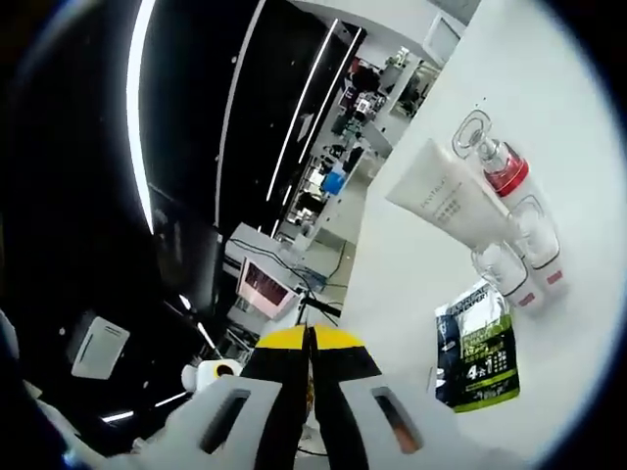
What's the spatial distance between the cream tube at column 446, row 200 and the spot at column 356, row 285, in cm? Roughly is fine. 56cm
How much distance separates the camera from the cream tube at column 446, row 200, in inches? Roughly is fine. 5in
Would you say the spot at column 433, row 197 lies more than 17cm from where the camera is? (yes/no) no
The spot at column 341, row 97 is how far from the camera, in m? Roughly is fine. 4.36m
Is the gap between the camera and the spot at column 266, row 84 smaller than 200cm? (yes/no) no
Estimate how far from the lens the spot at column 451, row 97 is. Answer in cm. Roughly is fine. 46cm
